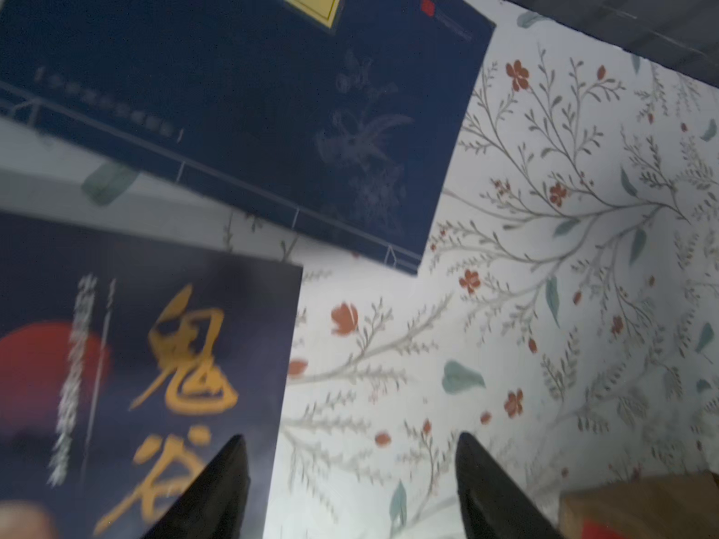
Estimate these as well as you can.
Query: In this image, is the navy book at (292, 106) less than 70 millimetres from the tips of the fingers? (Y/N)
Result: N
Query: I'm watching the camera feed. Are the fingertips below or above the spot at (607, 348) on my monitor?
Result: below
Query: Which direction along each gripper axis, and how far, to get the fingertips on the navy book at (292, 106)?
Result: left 25 millimetres, then up 89 millimetres, then forward 92 millimetres
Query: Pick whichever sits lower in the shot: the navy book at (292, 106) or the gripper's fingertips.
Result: the gripper's fingertips
